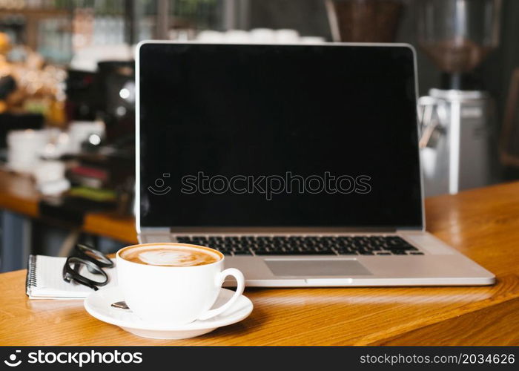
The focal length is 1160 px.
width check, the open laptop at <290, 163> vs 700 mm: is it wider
No.
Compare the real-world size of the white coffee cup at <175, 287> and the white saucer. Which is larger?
The white saucer.
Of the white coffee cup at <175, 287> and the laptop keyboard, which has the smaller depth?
The white coffee cup.
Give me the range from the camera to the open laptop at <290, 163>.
1372 mm.
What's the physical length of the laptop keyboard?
274 mm.
